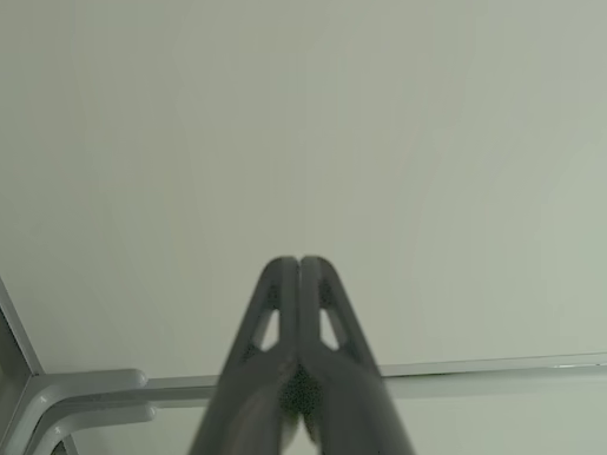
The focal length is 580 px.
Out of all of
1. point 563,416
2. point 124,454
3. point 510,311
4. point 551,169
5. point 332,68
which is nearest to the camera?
point 332,68

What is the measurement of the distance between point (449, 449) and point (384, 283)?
0.37 m

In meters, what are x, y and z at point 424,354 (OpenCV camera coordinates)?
(0.193, 0.201, 0.908)

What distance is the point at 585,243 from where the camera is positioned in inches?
31.22

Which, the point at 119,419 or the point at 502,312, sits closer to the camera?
the point at 502,312

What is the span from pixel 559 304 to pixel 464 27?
447mm

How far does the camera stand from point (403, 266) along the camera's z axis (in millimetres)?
819

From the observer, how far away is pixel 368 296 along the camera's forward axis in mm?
841

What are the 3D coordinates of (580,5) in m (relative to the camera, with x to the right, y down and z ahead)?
(0.305, -0.245, 0.626)

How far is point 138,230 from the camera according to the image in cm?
78.6

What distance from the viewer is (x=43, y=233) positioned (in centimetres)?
78.9

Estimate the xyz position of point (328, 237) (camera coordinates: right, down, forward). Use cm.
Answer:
(3.4, 1.4, 79.3)

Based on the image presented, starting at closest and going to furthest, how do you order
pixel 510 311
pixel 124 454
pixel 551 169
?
1. pixel 551 169
2. pixel 510 311
3. pixel 124 454

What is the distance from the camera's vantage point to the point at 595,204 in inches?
29.91

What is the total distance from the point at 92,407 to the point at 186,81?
0.60m

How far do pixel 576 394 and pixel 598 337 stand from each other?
0.10 metres

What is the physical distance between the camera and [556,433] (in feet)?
3.17

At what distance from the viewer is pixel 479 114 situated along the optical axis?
2.281ft

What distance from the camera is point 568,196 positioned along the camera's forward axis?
75.5 centimetres

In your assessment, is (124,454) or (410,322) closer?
(410,322)

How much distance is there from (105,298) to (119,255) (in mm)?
86

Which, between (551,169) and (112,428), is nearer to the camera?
(551,169)

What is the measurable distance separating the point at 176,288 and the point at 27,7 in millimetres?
406
